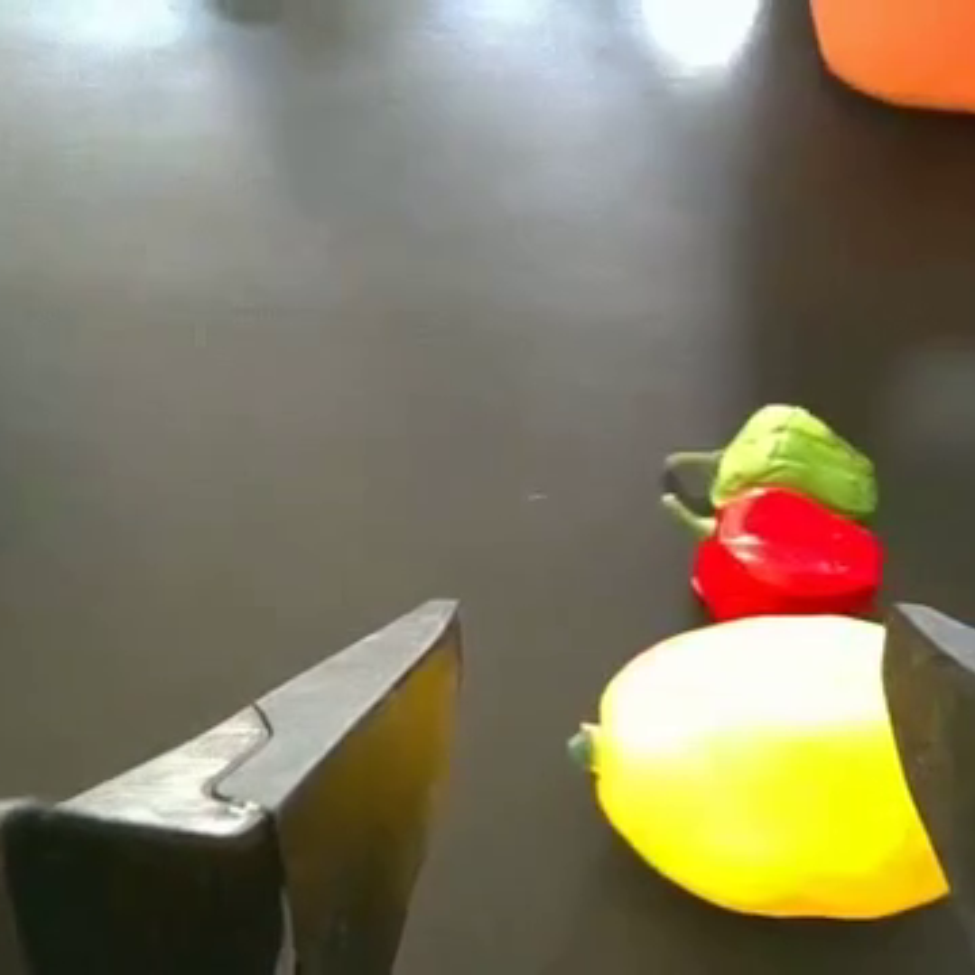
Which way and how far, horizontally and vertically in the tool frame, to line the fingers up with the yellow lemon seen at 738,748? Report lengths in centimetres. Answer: It's 1.3 centimetres to the right and 2.7 centimetres down in the gripper's frame.
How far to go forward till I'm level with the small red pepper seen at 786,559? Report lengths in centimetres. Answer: Approximately 6.8 centimetres.
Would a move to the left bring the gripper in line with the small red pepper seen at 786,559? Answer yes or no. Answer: no
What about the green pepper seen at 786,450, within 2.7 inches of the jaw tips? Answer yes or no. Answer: no
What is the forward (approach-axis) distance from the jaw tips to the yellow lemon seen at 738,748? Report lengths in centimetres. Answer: About 1.7 centimetres along the axis.
